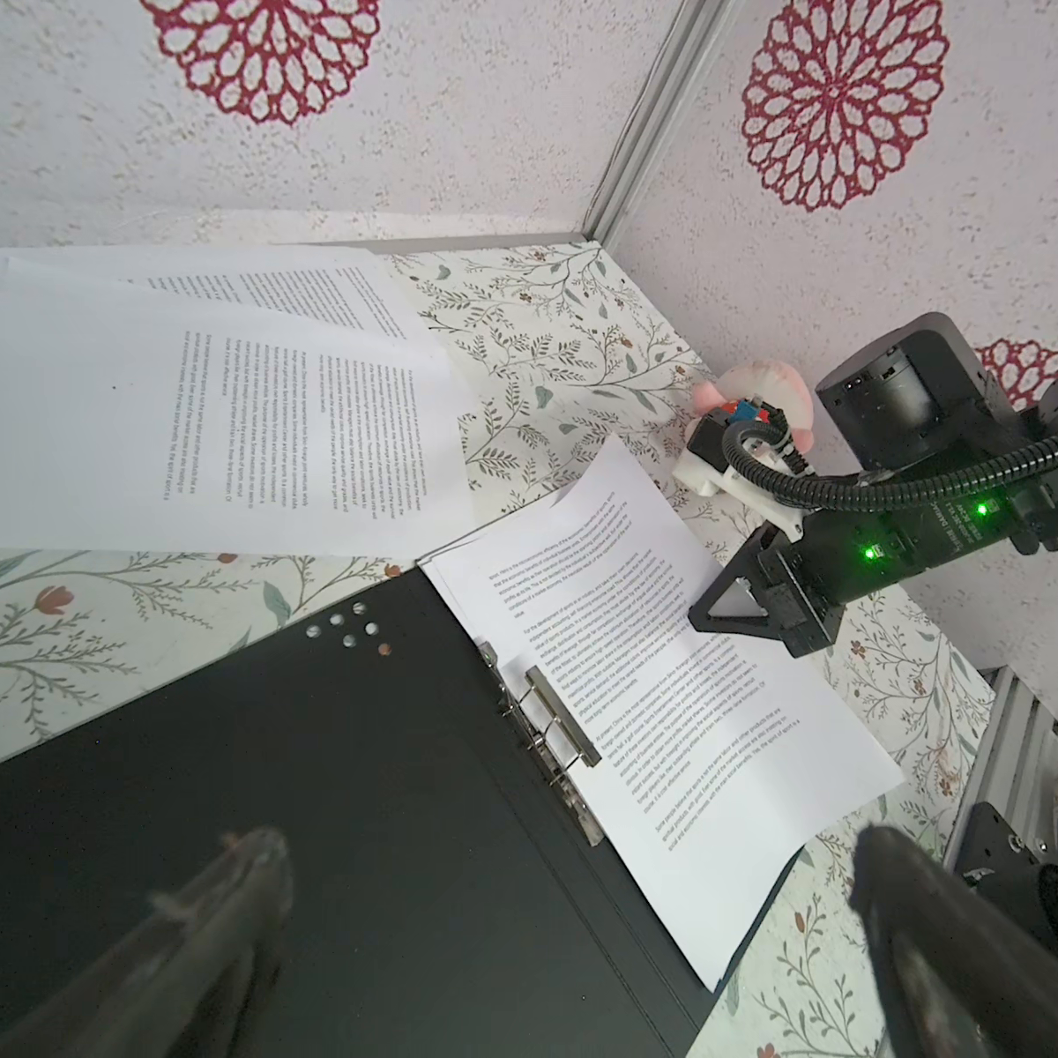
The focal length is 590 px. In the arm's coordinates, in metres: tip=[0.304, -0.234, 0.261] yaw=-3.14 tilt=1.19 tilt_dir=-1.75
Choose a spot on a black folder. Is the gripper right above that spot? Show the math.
Black folder: at (476, 935)
Where the gripper would land: (347, 983)
Offset right in the picture: about 0.060 m
Offset up in the picture: about 0.020 m
Picture right, in the arm's axes = (cos(yaw), sin(yaw)) = (cos(-3.14), sin(-3.14)) = (-1.000, -0.002)
Picture up, in the arm's axes = (-sin(yaw), cos(yaw)) = (0.002, -1.000)
Move = offset right * picture right + offset up * picture up = 0.060 * (-1.000, -0.002) + 0.020 * (0.002, -1.000) = (-0.060, -0.020) m
New position = tip + move = (0.304, -0.234) + (-0.060, -0.020) = (0.244, -0.254) m
Distance to move = sqrt((-0.060)^2 + (-0.020)^2) = 0.063 m
Lined up (within 0.02 m)? 0.063 >= 0.02, so no
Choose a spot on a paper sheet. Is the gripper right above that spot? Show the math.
Paper sheet: at (741, 758)
Where the gripper would land: (347, 983)
Offset right in the picture: about 0.251 m
Offset up in the picture: about 0.132 m
Picture right, in the arm's axes = (cos(yaw), sin(yaw)) = (cos(-3.14), sin(-3.14)) = (-1.000, -0.002)
Picture up, in the arm's axes = (-sin(yaw), cos(yaw)) = (0.002, -1.000)
Move = offset right * picture right + offset up * picture up = 0.251 * (-1.000, -0.002) + 0.132 * (0.002, -1.000) = (-0.251, -0.133) m
New position = tip + move = (0.304, -0.234) + (-0.251, -0.133) = (0.053, -0.367) m
Distance to move = sqrt((-0.251)^2 + (-0.133)^2) = 0.284 m
Lined up (within 0.02 m)? 0.284 >= 0.02, so no
